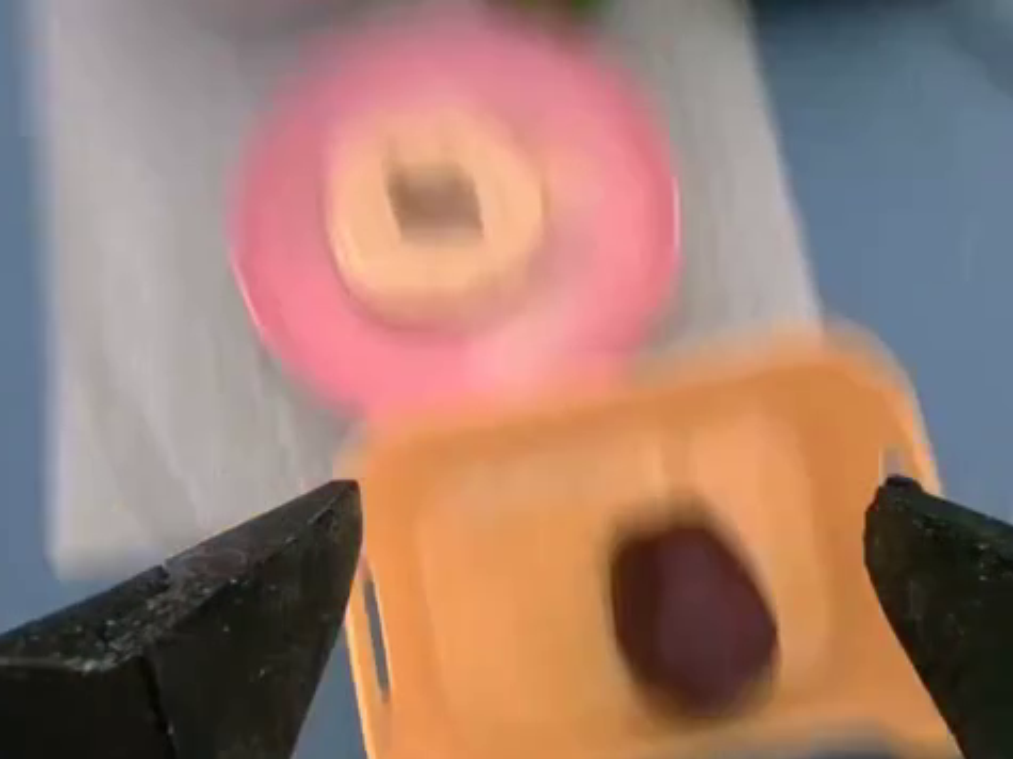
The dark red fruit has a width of 5.6 centimeters.
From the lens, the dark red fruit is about 25.5 centimeters away.
